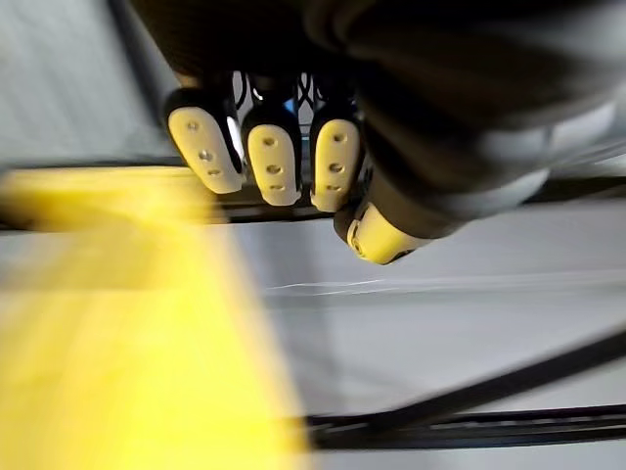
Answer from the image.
Guess how far the spot at pixel (161,210) is from the lens.
A) 160 mm
B) 78 mm
=> A) 160 mm
How far back from the lens is the spot at pixel (102,410)?
A) 115 mm
B) 77 mm
C) 170 mm
=> B) 77 mm
Would you say the spot at pixel (198,55) or the spot at pixel (258,144) is farther from the camera?
A) the spot at pixel (258,144)
B) the spot at pixel (198,55)
=> A) the spot at pixel (258,144)
Tell me how far into the scene the spot at pixel (27,350) sits, measured from the camera.
A) 78 mm
B) 154 mm
=> A) 78 mm
Work out how far the spot at pixel (83,353) is from the camera's viewpoint.
A) 84 mm
B) 179 mm
C) 39 mm
D) 19 mm
=> A) 84 mm
How far away from the viewer does the spot at pixel (164,392) sit?
A) 52 mm
B) 93 mm
C) 30 mm
=> B) 93 mm
